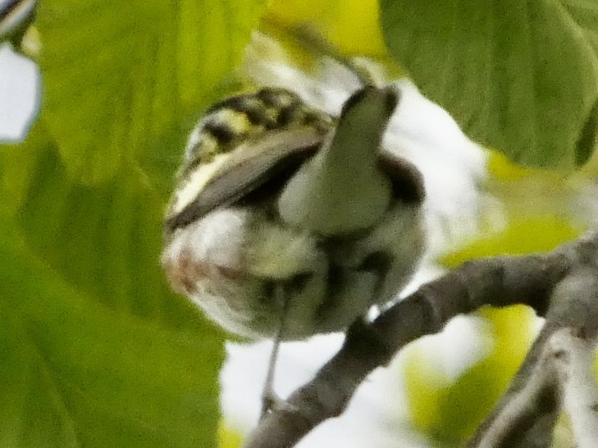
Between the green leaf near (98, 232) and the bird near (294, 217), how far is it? About 4.8 centimeters
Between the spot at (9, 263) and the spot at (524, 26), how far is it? About 11.5 centimeters
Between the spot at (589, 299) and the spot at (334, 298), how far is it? About 4.6 centimeters
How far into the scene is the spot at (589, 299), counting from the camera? About 20.5 centimeters
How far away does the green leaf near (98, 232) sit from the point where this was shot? About 24.2 centimeters
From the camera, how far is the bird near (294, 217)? About 21.4 centimeters
